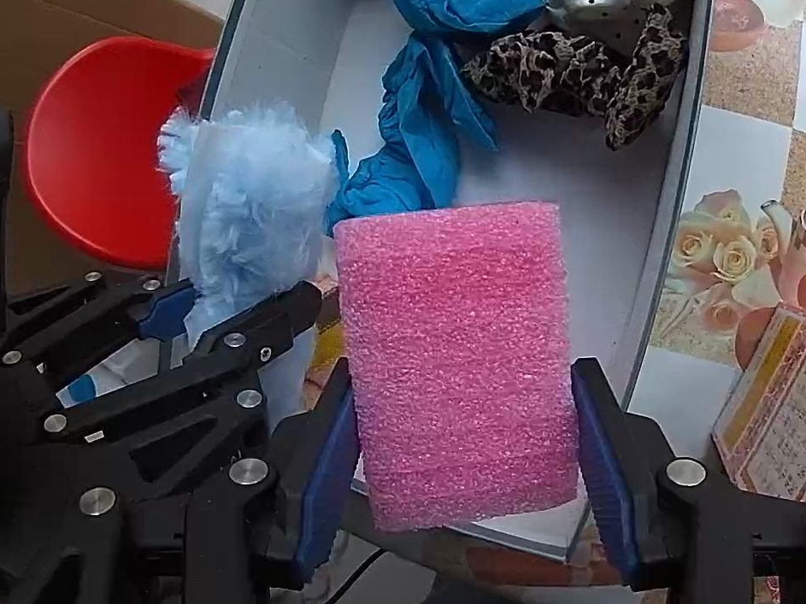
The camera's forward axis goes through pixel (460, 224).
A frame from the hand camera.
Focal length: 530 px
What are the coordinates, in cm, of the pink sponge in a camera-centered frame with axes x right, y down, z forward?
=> (-0.3, 1.4, 11.0)
